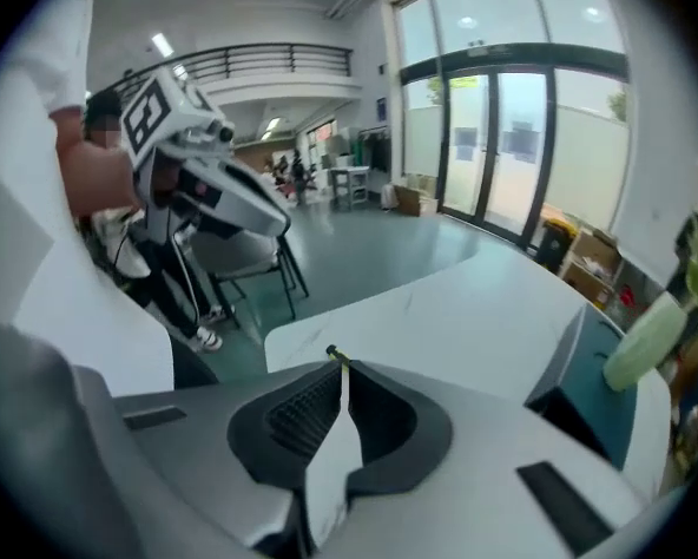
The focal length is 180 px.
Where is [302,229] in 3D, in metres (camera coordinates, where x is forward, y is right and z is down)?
(2.579, -0.708, -0.761)

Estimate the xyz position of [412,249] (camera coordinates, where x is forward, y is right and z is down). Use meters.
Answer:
(2.008, 0.744, -0.352)

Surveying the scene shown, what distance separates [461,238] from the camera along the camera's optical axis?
2198mm

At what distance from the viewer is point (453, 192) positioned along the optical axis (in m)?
2.634

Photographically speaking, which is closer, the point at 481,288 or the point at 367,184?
the point at 481,288

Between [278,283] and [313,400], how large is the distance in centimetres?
156.4

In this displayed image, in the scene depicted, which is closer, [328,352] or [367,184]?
[328,352]

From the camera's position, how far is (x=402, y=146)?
2982 millimetres

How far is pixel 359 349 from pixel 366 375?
0.534 feet

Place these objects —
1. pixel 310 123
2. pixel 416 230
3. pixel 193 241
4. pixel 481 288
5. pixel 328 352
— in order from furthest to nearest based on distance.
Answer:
pixel 310 123
pixel 416 230
pixel 193 241
pixel 481 288
pixel 328 352

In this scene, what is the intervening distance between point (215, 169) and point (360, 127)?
4.625 meters

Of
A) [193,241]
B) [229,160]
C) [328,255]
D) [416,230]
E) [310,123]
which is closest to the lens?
[229,160]

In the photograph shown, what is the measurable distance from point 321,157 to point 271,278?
169.06 inches

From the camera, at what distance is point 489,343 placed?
0.234 meters

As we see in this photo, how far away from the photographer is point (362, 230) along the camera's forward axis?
2.449m

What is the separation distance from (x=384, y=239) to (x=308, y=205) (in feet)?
7.424

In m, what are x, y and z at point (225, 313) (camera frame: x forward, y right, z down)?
(1.093, -0.867, 0.244)

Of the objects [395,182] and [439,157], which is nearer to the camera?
[439,157]

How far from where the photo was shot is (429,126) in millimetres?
2363

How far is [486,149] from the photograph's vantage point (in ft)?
6.033

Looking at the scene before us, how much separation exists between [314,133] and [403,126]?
306.8 cm

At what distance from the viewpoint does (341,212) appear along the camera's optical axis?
122.43 inches

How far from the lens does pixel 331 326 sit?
280 millimetres
